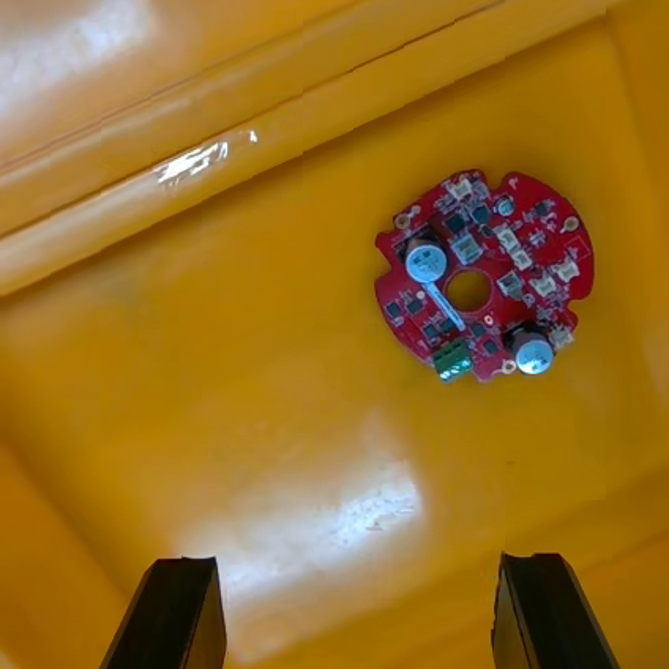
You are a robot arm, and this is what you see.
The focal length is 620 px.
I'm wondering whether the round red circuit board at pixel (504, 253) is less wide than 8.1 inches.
yes
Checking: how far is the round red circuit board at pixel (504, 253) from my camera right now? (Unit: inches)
approx. 10.0 inches
